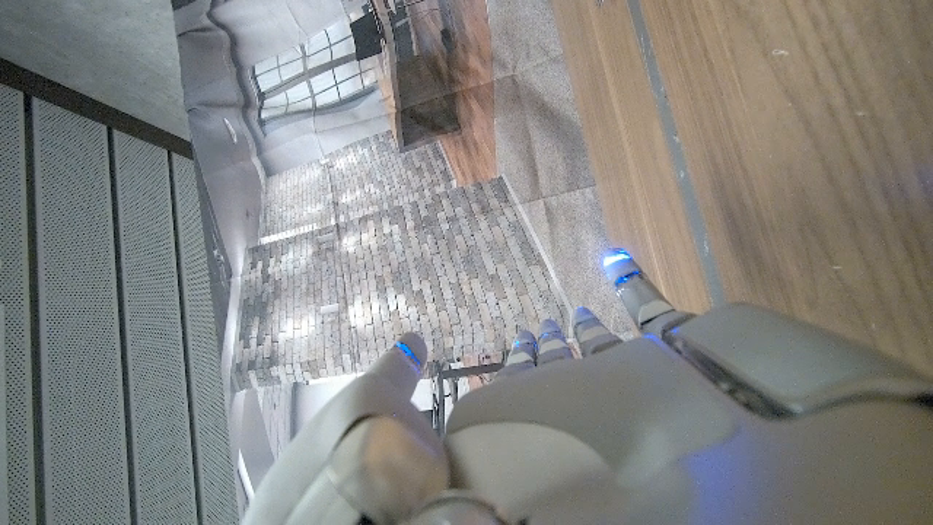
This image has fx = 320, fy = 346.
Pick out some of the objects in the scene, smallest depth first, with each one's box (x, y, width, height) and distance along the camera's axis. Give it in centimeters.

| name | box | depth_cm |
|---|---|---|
| black metal frame | [430, 362, 74, 74] | 59.4 |
| window | [254, 20, 124, 104] | 68.0 |

